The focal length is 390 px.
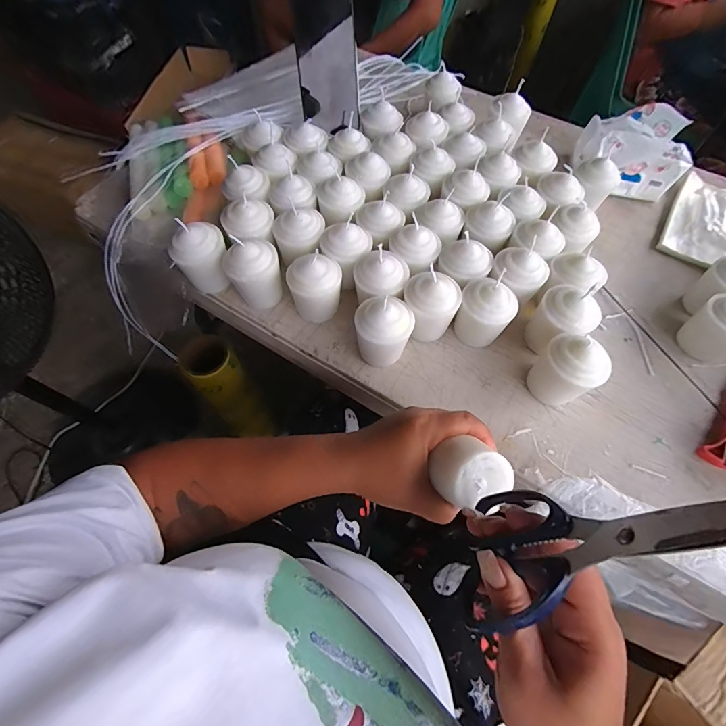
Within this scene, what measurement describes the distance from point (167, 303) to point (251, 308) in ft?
0.45

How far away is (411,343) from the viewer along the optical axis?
1.430ft

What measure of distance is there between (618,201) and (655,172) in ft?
0.17

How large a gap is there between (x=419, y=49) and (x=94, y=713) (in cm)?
159.7

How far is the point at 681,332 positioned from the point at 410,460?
38.1cm

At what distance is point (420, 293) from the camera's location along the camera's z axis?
38.7 cm

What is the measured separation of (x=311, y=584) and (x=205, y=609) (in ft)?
0.23

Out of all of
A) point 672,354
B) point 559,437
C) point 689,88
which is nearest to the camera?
point 559,437

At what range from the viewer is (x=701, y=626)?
40.2cm

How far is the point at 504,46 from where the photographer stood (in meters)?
1.57

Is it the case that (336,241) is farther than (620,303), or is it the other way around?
(620,303)

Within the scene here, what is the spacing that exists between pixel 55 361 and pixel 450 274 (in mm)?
1292

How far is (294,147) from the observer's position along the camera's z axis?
1.702ft

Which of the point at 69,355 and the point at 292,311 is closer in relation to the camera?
the point at 292,311

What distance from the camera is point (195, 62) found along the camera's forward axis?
54.66 inches

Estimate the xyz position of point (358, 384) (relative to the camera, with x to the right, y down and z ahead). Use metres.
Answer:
(-0.005, 0.023, 0.417)

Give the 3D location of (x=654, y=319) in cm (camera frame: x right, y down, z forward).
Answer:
(34.6, -5.2, 46.4)

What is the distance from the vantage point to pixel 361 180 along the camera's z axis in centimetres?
47.9

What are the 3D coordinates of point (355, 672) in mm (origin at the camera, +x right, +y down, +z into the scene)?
(-4, 174, 219)

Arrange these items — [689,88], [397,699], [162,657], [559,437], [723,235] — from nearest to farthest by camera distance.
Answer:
[162,657] < [397,699] < [559,437] < [723,235] < [689,88]

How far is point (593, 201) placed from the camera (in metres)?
0.51

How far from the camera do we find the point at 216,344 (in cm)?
75.8

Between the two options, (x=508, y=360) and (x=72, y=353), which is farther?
(x=72, y=353)
